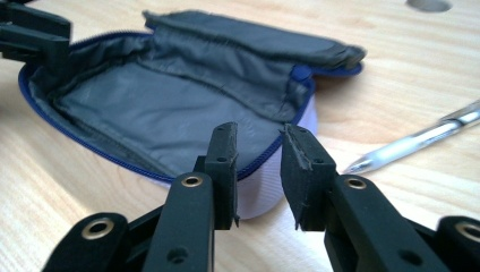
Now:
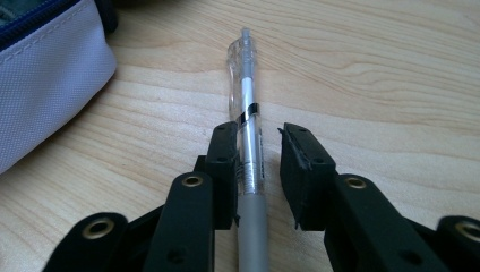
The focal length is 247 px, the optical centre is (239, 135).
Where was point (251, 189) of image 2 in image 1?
hidden
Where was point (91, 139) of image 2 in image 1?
hidden
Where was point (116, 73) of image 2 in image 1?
hidden
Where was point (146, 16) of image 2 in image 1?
[319, 99]
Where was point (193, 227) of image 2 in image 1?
on the gripper
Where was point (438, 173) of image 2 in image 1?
out of view
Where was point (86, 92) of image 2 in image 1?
hidden
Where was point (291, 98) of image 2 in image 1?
[457, 171]
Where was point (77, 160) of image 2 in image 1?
hidden
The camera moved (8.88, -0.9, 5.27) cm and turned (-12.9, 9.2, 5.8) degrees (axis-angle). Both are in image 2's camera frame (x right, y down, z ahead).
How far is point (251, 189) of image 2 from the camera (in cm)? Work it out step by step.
Match in image 1: hidden, so can't triangulate
Estimated depth ≈ 8.8 cm
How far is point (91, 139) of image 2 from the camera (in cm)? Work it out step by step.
Match in image 1: hidden, so can't triangulate
Estimated depth ≈ 11.7 cm
